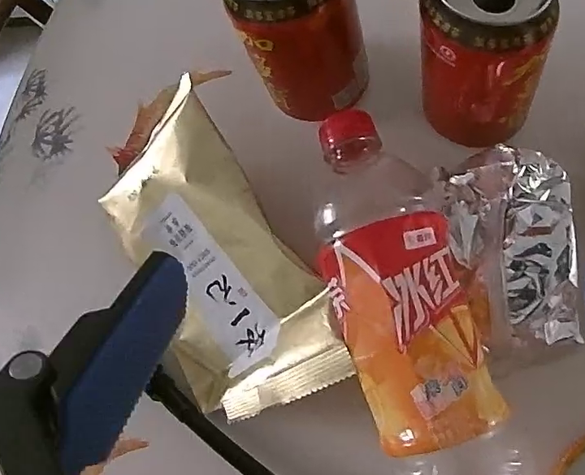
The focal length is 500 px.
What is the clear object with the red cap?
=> A plastic drink bottle
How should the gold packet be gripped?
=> Gently, without tearing or crushing it
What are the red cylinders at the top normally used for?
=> They are cans normally used to hold drinks.
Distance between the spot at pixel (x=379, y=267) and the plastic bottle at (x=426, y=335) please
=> 3.5 centimetres
